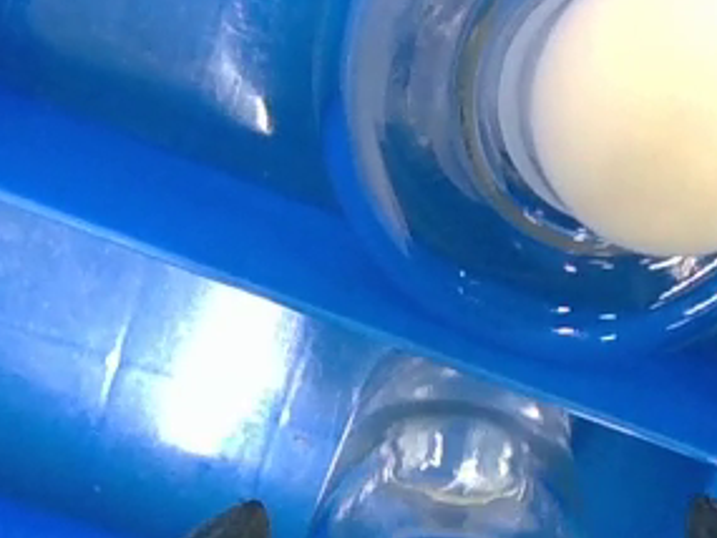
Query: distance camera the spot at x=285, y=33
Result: That's 186 mm.
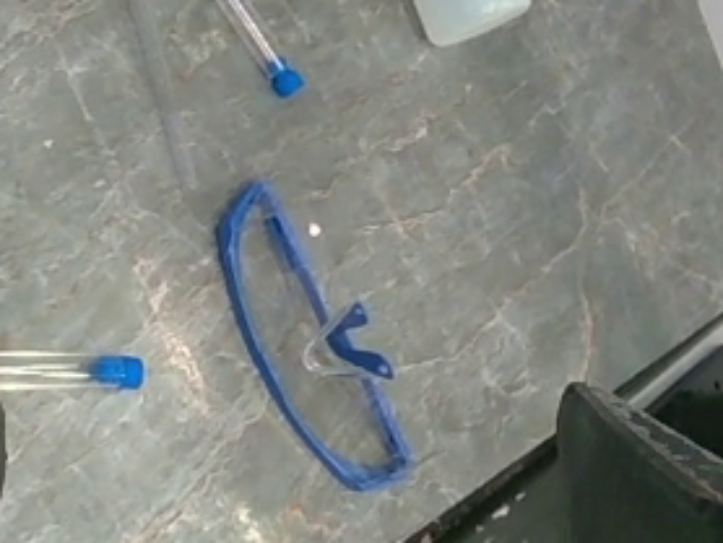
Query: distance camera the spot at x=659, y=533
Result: That's 110 mm.
